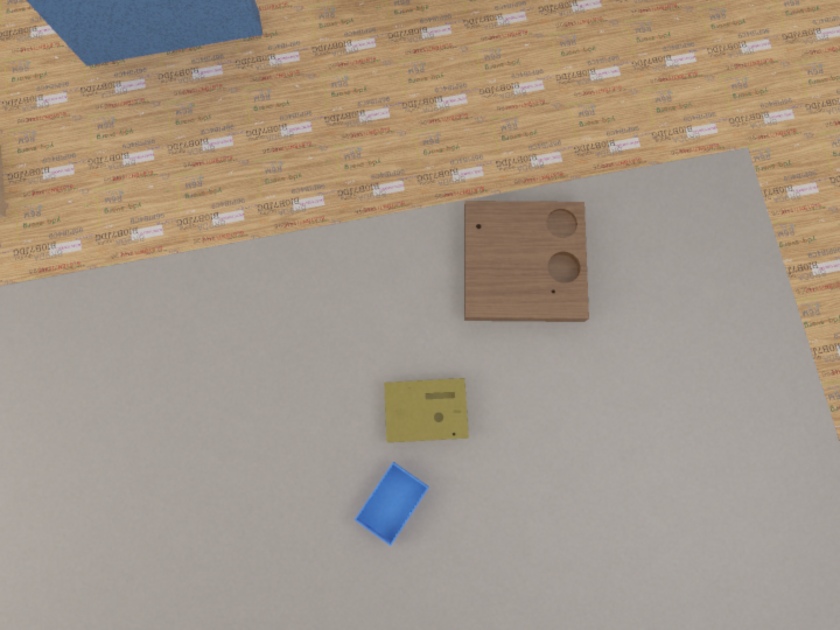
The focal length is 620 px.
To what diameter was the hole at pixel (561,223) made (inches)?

2

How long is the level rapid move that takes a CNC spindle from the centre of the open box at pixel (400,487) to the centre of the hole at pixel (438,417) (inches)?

6

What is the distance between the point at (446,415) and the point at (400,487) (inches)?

5

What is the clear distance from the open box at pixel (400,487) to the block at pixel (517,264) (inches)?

10

